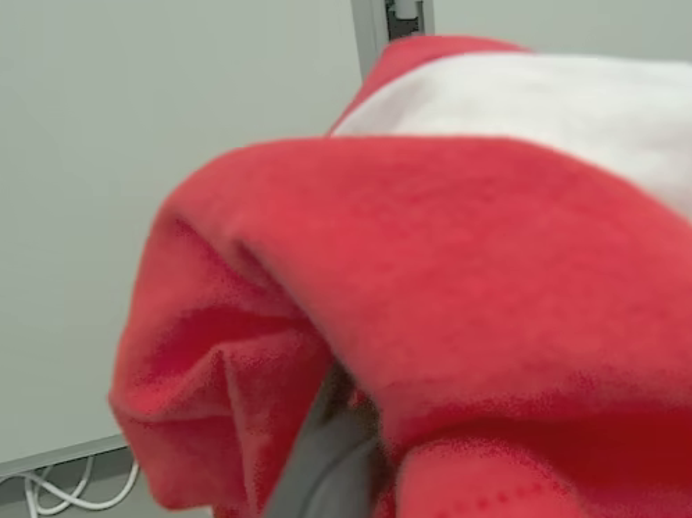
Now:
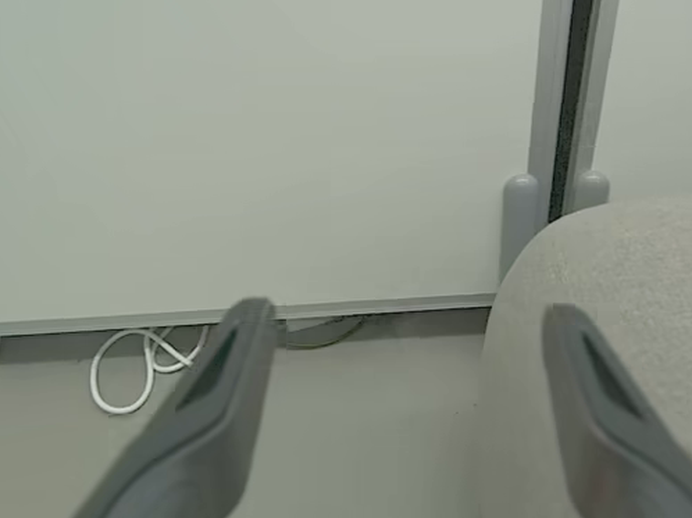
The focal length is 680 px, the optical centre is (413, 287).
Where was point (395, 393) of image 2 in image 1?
hidden
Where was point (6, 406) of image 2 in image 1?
out of view
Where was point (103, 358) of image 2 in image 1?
out of view
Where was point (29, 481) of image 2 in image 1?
out of view
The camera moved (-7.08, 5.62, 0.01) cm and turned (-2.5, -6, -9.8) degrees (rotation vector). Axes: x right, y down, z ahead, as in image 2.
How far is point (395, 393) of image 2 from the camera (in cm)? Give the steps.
Match in image 1: hidden, so can't triangulate
Depth ≈ 82.5 cm
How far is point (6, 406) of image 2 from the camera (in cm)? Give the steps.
Match in image 1: out of view, so can't triangulate
Depth ≈ 81.3 cm
